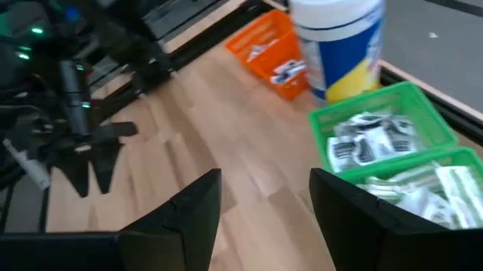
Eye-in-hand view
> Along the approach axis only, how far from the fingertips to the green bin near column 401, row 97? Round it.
about 26 centimeters
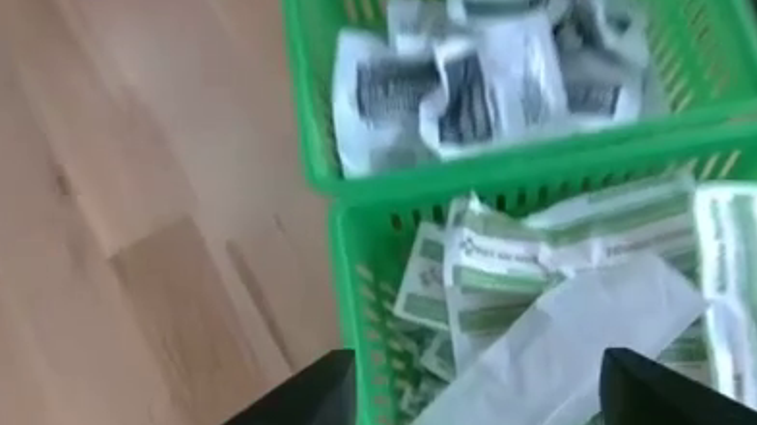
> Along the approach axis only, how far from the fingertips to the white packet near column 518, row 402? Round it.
about 6 centimeters
